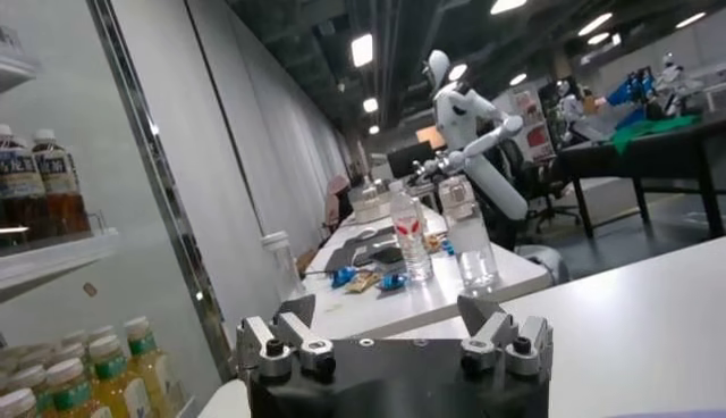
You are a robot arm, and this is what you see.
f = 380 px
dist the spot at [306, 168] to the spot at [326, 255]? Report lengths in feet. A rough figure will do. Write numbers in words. Thirteen feet
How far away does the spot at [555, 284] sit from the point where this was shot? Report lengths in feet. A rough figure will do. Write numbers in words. Seven feet
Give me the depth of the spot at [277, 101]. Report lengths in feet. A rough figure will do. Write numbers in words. Sixteen feet
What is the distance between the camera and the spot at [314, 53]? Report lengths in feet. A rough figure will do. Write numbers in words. Nineteen feet
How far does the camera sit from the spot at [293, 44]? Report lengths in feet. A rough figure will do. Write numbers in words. Eighteen feet
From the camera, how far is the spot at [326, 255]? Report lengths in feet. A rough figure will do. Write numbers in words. Five feet
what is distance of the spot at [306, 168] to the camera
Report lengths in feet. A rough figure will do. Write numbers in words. Eighteen feet
